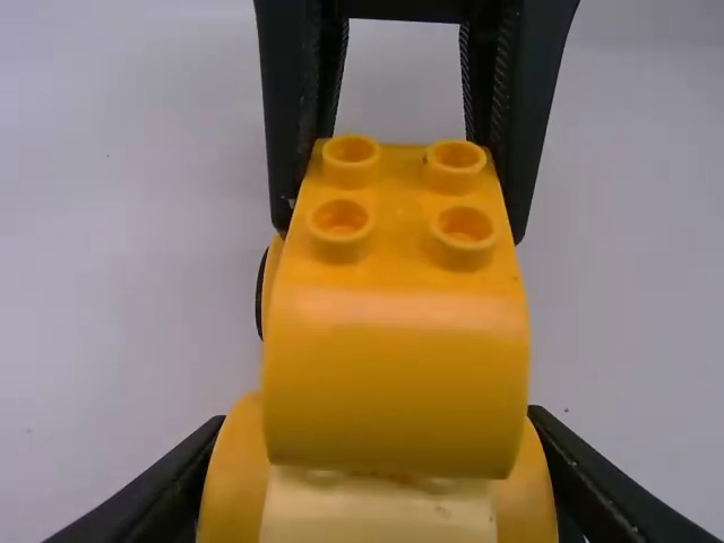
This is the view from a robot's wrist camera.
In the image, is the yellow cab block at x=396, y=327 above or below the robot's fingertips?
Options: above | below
above
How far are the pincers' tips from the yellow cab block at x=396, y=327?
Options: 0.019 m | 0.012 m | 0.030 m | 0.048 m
0.048 m
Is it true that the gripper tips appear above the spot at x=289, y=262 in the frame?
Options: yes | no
no
